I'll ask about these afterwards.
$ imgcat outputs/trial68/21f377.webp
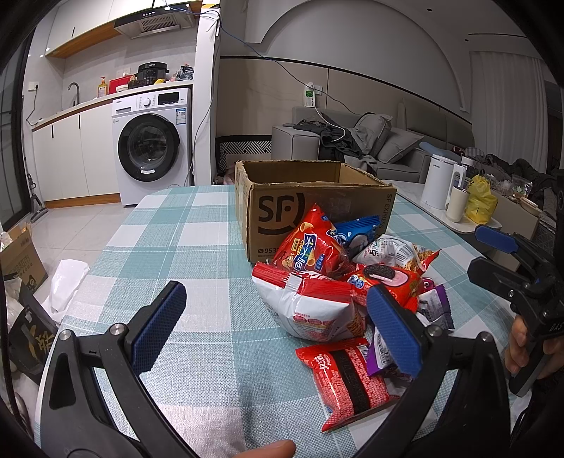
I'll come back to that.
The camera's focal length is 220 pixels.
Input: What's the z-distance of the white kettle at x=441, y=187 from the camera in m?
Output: 0.92m
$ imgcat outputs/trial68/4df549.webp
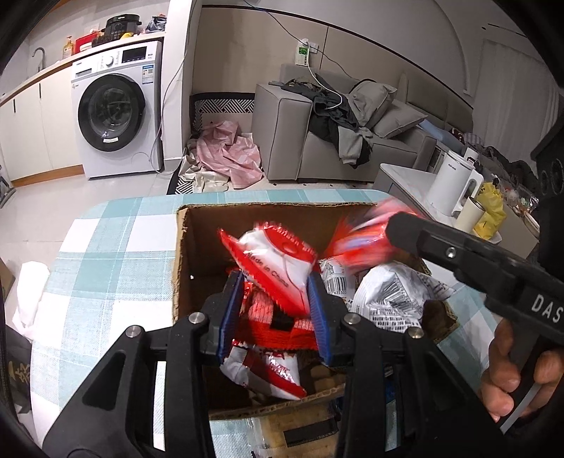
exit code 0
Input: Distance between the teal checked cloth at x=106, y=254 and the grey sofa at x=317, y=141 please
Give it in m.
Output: 1.41m
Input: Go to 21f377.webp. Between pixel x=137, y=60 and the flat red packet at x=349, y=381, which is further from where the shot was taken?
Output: pixel x=137, y=60
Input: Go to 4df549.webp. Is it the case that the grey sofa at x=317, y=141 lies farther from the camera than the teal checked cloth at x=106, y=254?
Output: yes
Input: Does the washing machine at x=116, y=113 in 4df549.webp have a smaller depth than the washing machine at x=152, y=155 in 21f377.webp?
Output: yes
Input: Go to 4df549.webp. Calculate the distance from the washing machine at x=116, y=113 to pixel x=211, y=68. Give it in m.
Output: 1.06m
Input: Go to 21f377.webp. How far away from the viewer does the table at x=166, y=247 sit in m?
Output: 0.37m
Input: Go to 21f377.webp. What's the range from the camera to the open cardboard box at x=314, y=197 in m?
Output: 0.31m
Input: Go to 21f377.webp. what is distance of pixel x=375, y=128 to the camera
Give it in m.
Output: 2.04m
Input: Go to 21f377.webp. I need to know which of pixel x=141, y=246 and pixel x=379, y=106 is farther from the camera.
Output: pixel x=379, y=106
